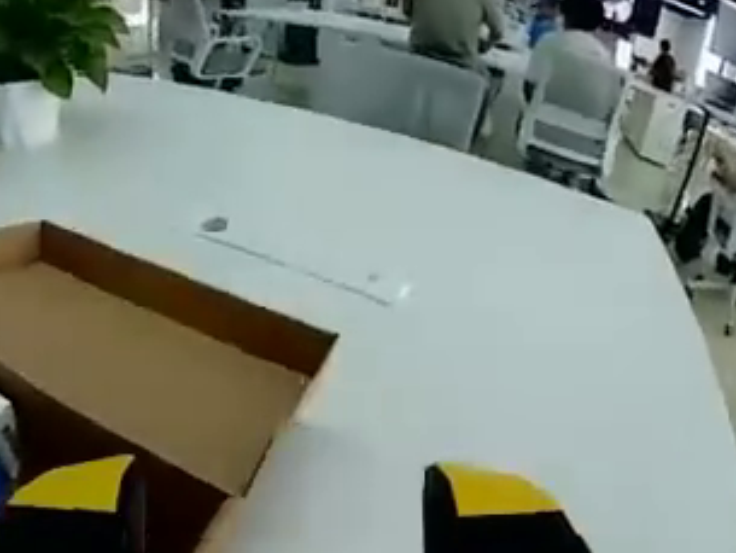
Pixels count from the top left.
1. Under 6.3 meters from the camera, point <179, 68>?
yep
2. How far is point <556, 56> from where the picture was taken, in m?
Depth: 2.09 meters.
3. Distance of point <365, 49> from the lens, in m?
Point <365, 49> sits about 1.34 meters away.
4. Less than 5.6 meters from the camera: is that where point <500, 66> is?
yep
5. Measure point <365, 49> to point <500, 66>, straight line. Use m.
I get 1.74 meters.
